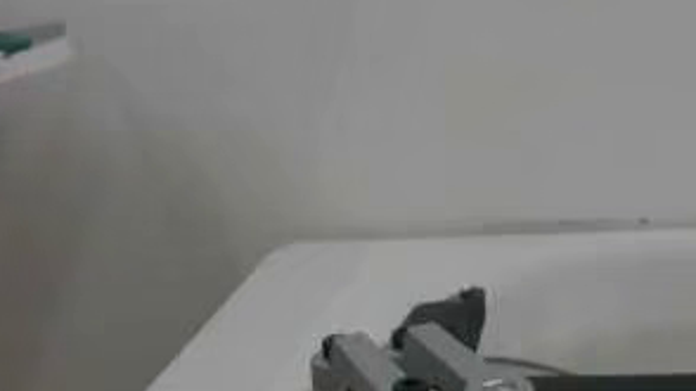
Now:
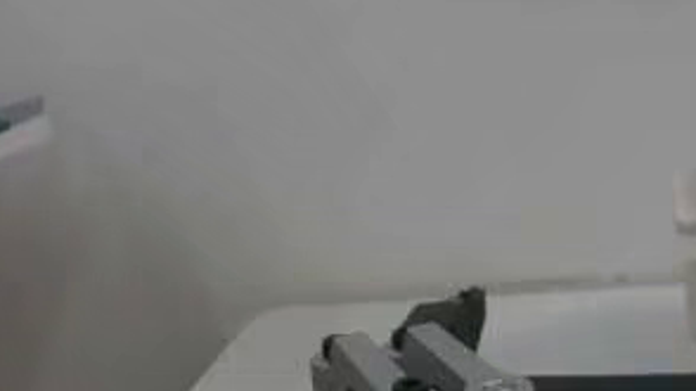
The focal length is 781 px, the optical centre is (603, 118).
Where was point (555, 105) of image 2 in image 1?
[581, 43]
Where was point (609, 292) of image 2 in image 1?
[632, 235]
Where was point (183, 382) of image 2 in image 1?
[204, 315]
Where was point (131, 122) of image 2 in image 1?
[153, 51]
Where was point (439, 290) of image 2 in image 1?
[460, 229]
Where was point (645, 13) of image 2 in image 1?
out of view
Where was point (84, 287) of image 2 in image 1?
[106, 218]
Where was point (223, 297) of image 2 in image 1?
[244, 231]
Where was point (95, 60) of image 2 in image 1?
out of view
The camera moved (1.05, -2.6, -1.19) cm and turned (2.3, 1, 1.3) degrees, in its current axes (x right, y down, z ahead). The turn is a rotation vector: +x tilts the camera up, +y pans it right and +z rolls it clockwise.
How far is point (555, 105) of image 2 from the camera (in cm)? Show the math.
In image 1: (581, 43)
Lens distortion: small
Corrected for the turn = (581, 43) rotated by (-2.3, -1, -1.3) degrees = (566, 75)
Disparity in y = 75 - 105 = -30 px
Pixels from centre = 75 - 118 = -43 px
Depth = (focal length * move down - pixels from centre * move ahead) / disparity = (781 * (-2.6) - (-43) * (-1.19)) / (-30) = (-2030.6 - 51.17) / (-30) = -2081.77 / (-30) = 69.4 cm
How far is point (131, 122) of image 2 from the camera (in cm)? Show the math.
In image 1: (153, 51)
Lens distortion: small
Corrected for the turn = (153, 51) rotated by (-2.3, -1, -1.3) degrees = (135, 92)
Disparity in y = 92 - 122 = -30 px
Pixels from centre = 92 - 118 = -26 px
Depth = (focal length * move down - pixels from centre * move ahead) / disparity = (781 * (-2.6) - (-26) * (-1.19)) / (-30) = (-2030.6 - 30.94) / (-30) = -2061.54 / (-30) = 68.7 cm
